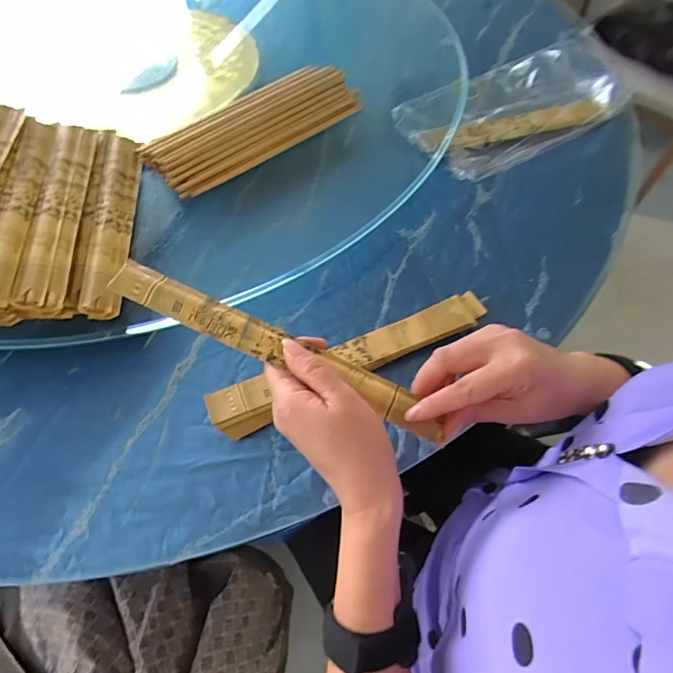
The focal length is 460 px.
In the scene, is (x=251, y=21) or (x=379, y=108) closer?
(x=379, y=108)

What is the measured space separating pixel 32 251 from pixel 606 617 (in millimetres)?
503

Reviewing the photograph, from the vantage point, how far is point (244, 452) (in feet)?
1.33

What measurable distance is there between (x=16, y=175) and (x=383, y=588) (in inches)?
20.06

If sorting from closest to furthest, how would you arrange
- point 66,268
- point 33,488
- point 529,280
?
point 33,488, point 66,268, point 529,280

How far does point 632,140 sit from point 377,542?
2.021ft

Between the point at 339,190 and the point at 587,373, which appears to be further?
the point at 339,190

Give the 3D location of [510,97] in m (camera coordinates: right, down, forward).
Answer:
(0.243, -0.333, 0.641)

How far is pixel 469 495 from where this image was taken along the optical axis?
1.686 feet

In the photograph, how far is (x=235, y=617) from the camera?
554 millimetres

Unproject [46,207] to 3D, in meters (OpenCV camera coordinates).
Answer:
(-0.290, -0.129, 0.460)

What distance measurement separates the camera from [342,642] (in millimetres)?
281

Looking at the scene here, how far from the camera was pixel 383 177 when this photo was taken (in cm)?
59.5

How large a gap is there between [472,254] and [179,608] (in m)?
0.54

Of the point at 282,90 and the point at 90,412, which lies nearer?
the point at 90,412

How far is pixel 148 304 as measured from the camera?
33.2cm

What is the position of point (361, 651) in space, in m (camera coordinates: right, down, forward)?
(0.015, 0.185, 0.270)

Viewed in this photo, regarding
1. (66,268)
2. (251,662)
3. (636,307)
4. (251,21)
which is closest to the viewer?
(66,268)

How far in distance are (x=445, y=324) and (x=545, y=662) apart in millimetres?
290

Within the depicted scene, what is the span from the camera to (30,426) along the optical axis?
0.42 m

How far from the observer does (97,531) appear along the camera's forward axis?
0.38 metres

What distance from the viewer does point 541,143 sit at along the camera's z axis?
1.948 feet

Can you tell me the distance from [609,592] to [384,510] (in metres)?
0.12
